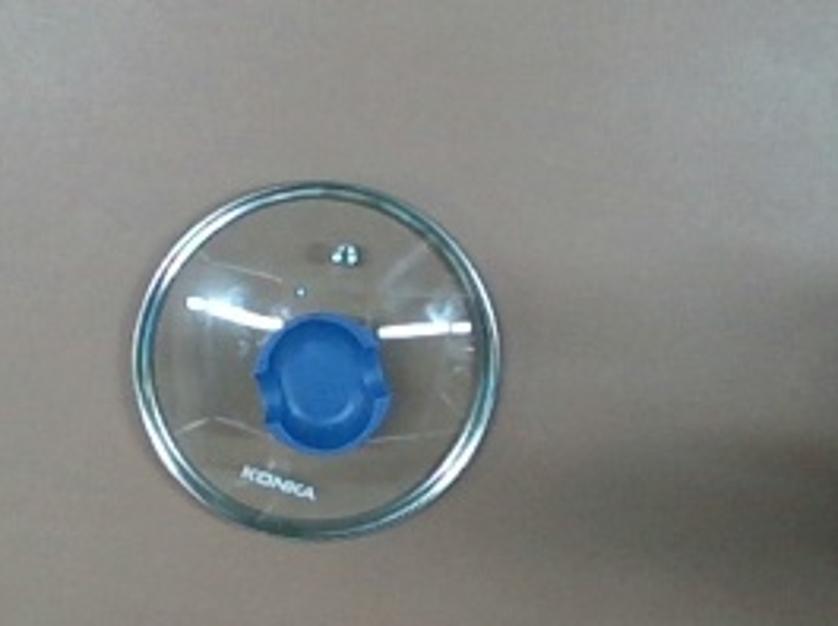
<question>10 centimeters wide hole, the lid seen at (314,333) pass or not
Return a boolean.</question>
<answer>False</answer>
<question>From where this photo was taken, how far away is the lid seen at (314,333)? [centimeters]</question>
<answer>53</answer>
